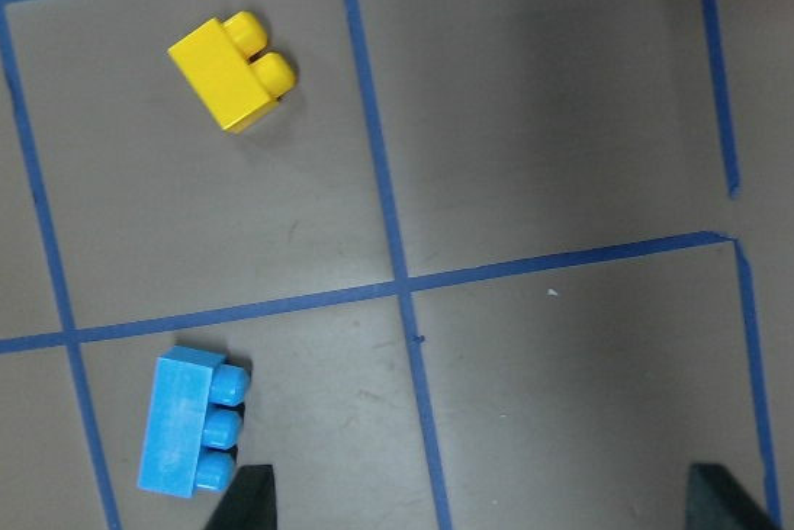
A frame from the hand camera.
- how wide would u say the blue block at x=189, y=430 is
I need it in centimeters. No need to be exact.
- It's about 6 cm across.
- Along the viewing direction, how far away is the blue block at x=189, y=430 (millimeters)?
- Maybe 455 mm.
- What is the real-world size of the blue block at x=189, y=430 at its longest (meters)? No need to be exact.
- Estimated 0.10 m.
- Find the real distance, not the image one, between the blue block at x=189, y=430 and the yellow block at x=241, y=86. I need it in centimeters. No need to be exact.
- I'd say 23 cm.
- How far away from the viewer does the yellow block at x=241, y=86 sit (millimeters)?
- I'd estimate 431 mm.
